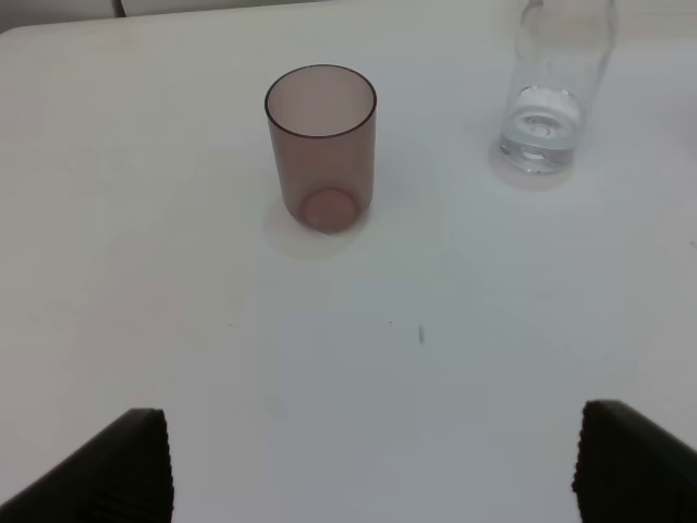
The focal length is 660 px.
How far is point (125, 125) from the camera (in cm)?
54.8
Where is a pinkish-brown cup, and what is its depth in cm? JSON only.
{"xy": [321, 148], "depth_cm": 40.7}
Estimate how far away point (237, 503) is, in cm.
35.5
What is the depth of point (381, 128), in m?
0.55
